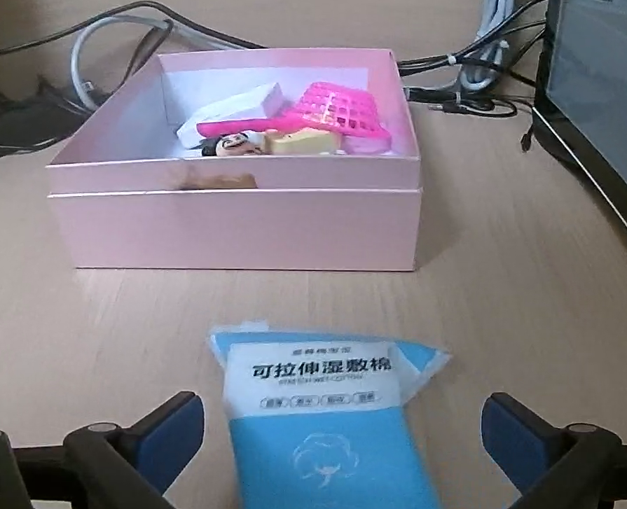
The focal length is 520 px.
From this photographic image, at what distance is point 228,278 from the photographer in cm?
28.1

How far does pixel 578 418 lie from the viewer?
19.9 cm

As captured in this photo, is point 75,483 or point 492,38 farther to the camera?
point 492,38

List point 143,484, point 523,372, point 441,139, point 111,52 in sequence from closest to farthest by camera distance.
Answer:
point 143,484, point 523,372, point 441,139, point 111,52

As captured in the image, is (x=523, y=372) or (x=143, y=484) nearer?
(x=143, y=484)

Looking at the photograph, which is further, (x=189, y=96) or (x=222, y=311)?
(x=189, y=96)

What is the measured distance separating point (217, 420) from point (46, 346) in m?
0.105

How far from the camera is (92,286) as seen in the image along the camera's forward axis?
27.9 cm

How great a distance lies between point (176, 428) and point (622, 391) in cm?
20.3

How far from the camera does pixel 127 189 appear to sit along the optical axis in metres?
0.257

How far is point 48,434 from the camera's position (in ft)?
0.654

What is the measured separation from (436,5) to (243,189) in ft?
1.033

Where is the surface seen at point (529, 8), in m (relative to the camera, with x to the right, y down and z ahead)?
(0.197, -0.232, 0.417)

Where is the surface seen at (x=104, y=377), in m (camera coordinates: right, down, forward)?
(-0.098, 0.057, 0.227)

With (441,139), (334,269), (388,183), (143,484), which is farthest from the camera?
(441,139)

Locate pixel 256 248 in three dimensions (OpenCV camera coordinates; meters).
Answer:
(-0.030, -0.003, 0.275)

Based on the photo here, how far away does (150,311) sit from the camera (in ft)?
0.858

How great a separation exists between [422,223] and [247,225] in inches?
4.48

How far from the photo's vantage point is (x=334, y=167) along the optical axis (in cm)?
24.7

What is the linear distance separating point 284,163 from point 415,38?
293 mm

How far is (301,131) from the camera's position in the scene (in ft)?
1.176

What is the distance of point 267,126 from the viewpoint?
354 mm

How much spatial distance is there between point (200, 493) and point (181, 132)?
0.991 ft
